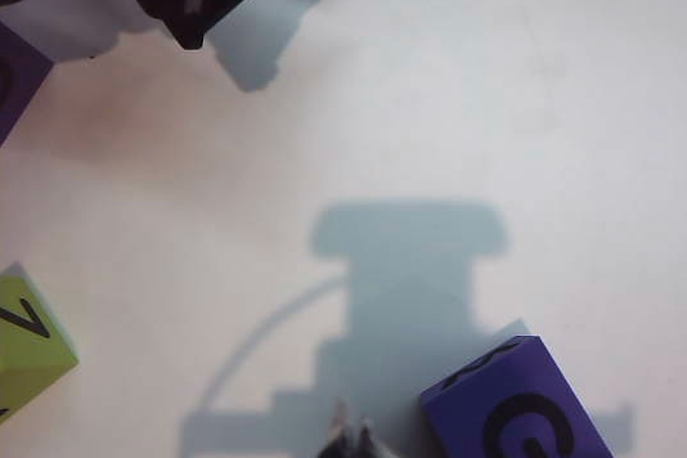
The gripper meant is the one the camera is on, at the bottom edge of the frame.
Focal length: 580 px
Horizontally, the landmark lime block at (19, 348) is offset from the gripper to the left.
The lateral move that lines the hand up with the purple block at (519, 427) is 5 cm right.
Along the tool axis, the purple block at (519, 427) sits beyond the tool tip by 8 cm.
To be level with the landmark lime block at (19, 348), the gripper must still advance 11 cm.
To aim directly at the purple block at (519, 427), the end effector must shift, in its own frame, down.
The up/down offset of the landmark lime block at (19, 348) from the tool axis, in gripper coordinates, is 9 cm down.
